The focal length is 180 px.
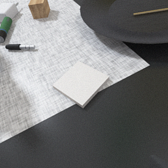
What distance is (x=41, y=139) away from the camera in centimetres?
20.9

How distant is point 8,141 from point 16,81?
9.6 cm

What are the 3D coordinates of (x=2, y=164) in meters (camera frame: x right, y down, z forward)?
(-0.092, 0.090, 0.198)

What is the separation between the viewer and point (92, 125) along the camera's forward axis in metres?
0.21

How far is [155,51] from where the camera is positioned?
0.27 m

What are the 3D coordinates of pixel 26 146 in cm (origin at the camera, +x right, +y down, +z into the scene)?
(-6.7, 7.3, 20.7)

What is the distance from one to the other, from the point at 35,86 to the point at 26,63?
57mm

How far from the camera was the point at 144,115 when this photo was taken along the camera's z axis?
211 mm

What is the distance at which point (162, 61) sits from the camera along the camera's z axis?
0.26 meters

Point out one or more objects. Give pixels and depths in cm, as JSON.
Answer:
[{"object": "charger", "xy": [5, 11], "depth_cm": 37.4}, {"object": "battery", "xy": [3, 29], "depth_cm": 34.5}, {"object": "tile", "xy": [81, 83], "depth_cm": 24.4}, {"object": "cube", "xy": [39, 8], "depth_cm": 36.2}, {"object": "plug", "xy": [18, 47], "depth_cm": 31.6}, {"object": "plate", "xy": [150, 24], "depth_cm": 30.3}]

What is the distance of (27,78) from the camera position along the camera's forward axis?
0.901 ft

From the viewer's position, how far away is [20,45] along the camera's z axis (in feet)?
1.04

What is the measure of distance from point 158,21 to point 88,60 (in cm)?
13.4

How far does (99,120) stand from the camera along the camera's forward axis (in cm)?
21.5
